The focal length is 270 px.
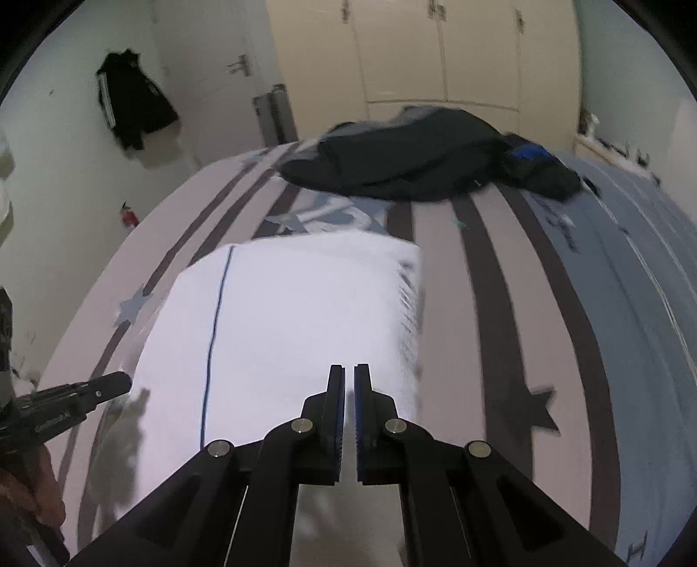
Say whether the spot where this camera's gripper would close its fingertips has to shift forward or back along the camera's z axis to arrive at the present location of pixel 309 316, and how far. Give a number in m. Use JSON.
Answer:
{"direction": "forward", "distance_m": 0.075}

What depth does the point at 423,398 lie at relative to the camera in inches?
7.43

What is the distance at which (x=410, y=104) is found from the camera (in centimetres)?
102.3

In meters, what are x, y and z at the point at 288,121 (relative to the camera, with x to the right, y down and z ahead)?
(-0.354, -1.034, 1.282)

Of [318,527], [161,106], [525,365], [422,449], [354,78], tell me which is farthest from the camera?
[161,106]

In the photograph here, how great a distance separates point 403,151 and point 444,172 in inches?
3.12

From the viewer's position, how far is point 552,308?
0.218m

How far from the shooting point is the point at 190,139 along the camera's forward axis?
172.2 centimetres

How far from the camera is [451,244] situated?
0.299 metres

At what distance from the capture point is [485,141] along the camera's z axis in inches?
14.41

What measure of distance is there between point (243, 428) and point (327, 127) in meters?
1.434

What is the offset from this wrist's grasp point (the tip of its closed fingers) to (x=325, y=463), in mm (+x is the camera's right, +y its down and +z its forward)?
(-8, 10, -65)

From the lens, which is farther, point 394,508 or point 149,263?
point 149,263

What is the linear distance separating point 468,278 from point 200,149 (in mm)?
2463

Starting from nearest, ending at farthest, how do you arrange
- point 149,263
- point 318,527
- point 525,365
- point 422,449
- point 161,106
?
point 422,449, point 318,527, point 525,365, point 149,263, point 161,106

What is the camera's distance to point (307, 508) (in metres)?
0.143

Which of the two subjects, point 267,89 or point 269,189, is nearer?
point 269,189

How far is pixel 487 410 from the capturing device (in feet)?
0.563

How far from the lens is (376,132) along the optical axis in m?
0.436

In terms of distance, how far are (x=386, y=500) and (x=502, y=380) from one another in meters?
0.129

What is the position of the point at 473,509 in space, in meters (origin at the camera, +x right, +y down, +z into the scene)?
(0.031, 0.052, 0.045)

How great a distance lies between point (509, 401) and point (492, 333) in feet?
0.213

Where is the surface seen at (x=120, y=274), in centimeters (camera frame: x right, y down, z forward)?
(-47.6, -5.1, 40.3)

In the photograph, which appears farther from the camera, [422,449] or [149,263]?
[149,263]

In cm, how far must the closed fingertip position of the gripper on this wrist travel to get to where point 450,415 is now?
10.1

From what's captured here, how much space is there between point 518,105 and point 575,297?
1.288 m

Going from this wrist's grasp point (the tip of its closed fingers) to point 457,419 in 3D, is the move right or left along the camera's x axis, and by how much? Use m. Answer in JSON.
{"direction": "right", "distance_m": 0.079}
